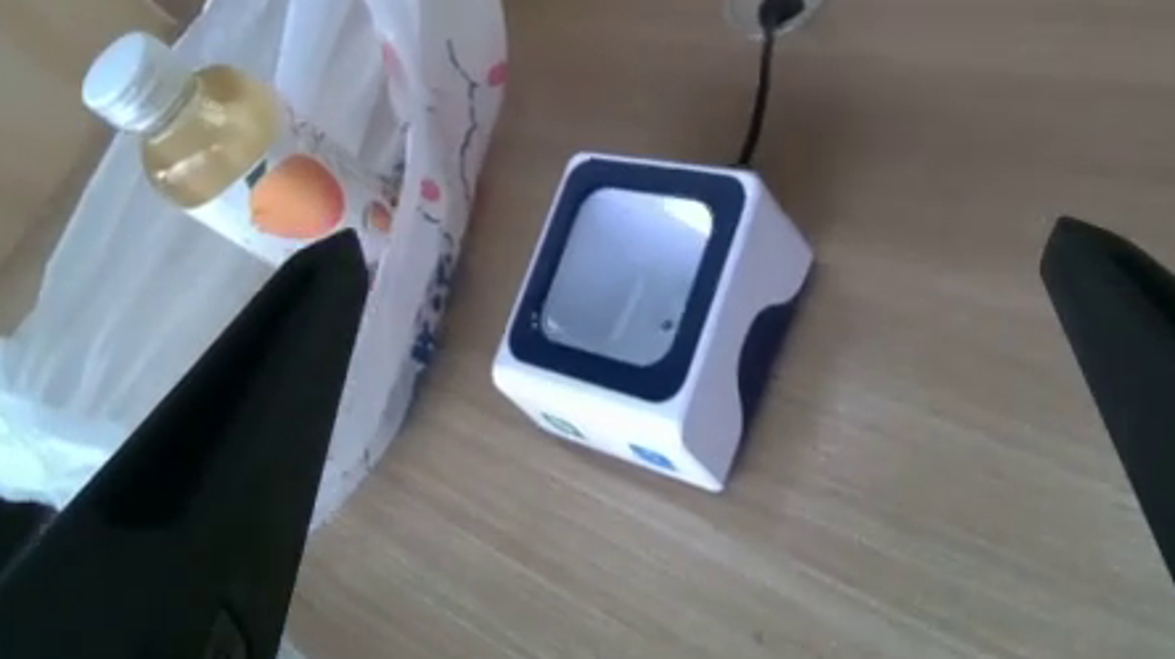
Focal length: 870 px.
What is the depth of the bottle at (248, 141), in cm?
38.0
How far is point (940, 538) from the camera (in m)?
0.291
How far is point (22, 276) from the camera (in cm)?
67.1
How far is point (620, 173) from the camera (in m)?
0.346
